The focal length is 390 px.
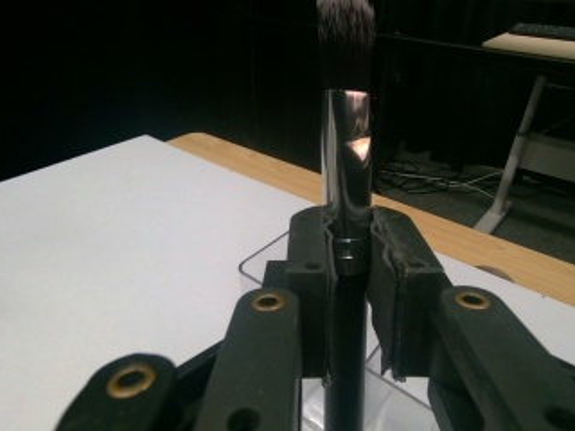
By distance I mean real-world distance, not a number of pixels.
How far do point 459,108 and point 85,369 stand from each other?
2.017 m

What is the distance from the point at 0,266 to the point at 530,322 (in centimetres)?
48.0

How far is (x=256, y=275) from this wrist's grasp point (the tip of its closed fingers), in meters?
0.116

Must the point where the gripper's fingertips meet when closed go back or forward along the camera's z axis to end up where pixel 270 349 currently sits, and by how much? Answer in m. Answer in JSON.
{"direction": "back", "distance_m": 0.052}

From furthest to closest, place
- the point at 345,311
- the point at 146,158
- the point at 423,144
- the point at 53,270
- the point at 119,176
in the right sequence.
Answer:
the point at 423,144
the point at 146,158
the point at 119,176
the point at 53,270
the point at 345,311

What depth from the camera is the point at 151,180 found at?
523 mm

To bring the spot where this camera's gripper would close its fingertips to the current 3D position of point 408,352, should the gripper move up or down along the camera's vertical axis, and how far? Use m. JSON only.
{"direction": "down", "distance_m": 0.019}

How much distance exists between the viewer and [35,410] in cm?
26.0

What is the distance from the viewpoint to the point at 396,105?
190.5 cm

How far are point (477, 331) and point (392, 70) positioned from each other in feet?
5.423

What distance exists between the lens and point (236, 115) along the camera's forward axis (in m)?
1.531

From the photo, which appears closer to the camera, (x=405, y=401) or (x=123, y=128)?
(x=405, y=401)

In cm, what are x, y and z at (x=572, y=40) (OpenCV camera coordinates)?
(85.1, -52.4, 110.5)

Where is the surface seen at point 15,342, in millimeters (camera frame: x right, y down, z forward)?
(-205, 96, 306)

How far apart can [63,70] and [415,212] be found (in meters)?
0.934

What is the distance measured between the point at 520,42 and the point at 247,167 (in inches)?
38.44

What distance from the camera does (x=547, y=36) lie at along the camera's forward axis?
1.136 metres

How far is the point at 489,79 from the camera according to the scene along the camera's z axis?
1761 mm

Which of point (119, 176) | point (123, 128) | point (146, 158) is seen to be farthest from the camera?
point (123, 128)

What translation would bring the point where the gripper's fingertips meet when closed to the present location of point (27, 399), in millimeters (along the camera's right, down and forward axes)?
(-187, 113, 155)

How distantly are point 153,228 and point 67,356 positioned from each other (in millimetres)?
164

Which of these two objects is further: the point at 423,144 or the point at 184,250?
the point at 423,144

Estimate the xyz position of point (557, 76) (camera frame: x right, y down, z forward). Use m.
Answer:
(0.631, -0.325, 0.865)

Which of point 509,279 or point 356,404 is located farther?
point 509,279

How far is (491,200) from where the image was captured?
1.827 metres

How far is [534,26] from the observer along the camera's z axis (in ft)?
4.002

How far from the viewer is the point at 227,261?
0.386m
